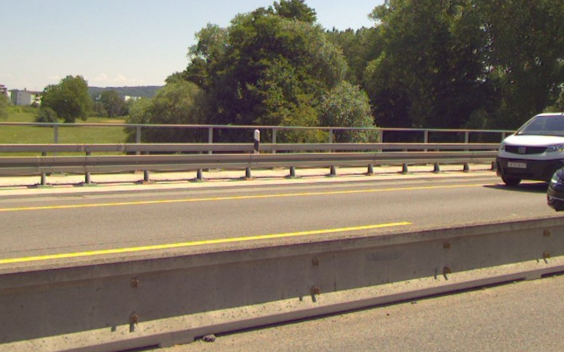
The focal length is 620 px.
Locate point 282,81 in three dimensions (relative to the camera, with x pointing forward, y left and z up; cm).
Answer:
(5750, 7, 842)

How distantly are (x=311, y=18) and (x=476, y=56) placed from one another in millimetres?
24132

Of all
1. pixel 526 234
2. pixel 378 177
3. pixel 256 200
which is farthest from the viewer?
pixel 378 177

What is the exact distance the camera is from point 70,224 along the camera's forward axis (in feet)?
27.0

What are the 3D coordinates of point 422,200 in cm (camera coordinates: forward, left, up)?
(1184, -257, -42)

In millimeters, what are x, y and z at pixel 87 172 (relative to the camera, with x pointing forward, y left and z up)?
(13577, 4341, 77)

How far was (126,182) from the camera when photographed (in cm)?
1266

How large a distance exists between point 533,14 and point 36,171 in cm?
7092

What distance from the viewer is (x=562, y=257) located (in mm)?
6885

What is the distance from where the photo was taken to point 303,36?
61.2m

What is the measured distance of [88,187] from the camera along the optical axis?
12.0 metres

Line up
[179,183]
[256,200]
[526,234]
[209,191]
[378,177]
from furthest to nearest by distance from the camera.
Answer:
[378,177] > [179,183] > [209,191] > [256,200] > [526,234]

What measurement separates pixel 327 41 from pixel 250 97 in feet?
40.8

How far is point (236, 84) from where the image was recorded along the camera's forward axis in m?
59.1

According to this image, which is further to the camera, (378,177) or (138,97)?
(138,97)

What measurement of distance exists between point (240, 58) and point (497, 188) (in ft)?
159

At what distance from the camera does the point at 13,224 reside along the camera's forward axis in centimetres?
804

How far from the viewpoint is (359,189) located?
13.4 metres

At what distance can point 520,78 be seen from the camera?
7131 cm

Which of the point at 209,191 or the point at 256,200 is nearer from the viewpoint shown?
the point at 256,200

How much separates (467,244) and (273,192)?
6601mm

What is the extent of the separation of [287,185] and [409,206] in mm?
3360
